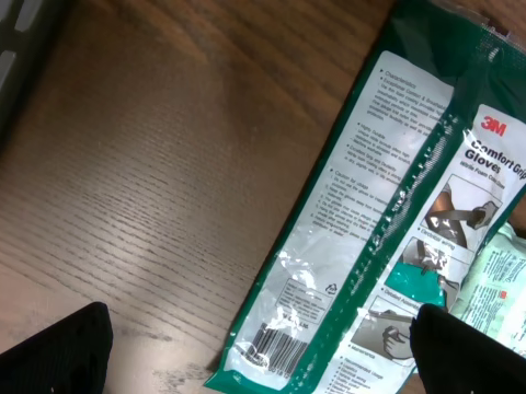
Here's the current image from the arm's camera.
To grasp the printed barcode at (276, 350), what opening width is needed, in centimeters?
about 3.6 cm
